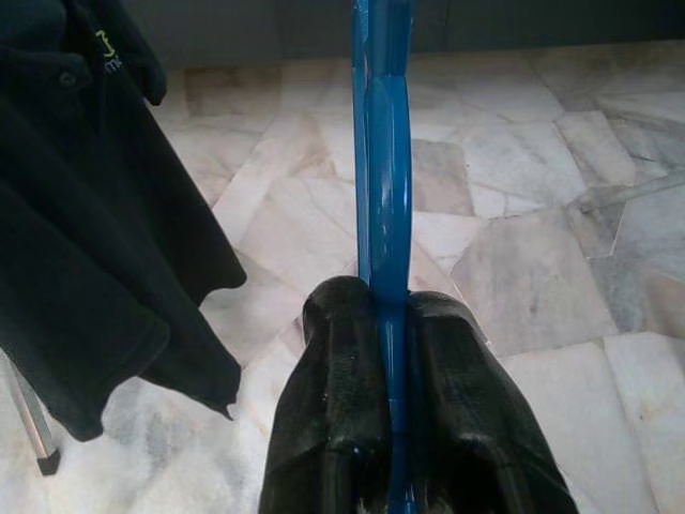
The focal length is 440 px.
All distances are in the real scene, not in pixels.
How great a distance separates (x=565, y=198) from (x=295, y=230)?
2.088 ft

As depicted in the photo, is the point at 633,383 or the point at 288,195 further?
the point at 288,195

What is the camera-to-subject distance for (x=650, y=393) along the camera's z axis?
0.74 metres

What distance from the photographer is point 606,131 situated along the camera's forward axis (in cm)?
112.9

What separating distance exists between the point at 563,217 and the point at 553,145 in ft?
0.82

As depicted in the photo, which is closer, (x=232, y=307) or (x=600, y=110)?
(x=232, y=307)

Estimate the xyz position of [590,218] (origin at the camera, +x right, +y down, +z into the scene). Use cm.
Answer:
(55.3, -8.5, 96.7)

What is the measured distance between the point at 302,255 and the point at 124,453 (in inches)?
19.75

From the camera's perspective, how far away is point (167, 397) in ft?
2.62

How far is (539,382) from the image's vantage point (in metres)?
0.77

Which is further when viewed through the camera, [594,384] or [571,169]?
[571,169]

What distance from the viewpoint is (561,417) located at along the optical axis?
2.392ft

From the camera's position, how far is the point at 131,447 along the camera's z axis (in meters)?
0.75

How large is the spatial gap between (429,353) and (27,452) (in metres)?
0.95

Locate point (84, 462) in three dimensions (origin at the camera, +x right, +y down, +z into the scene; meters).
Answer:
(-0.447, 0.353, 0.739)

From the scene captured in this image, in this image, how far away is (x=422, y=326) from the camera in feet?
0.25

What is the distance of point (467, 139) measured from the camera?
1.16 metres

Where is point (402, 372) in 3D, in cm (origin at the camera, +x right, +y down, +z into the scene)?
(1.1, 2.1, 8.0)

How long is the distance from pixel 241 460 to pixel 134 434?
20.6 centimetres

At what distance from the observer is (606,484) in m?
0.67

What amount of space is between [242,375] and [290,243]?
12.58 inches
